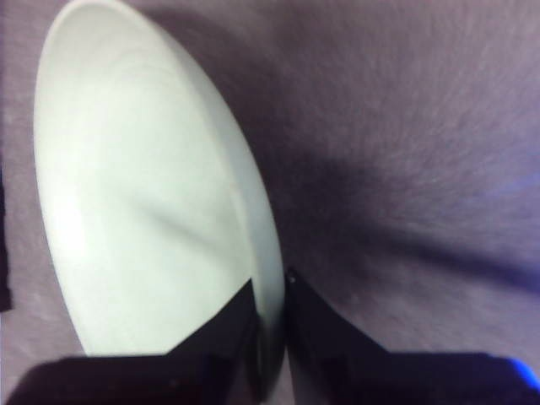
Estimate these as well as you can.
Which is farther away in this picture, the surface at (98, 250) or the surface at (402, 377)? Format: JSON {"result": "surface at (98, 250)"}
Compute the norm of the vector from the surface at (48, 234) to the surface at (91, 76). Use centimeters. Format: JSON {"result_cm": 11.1}
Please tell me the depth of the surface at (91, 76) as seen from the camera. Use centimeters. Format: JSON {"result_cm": 18.8}
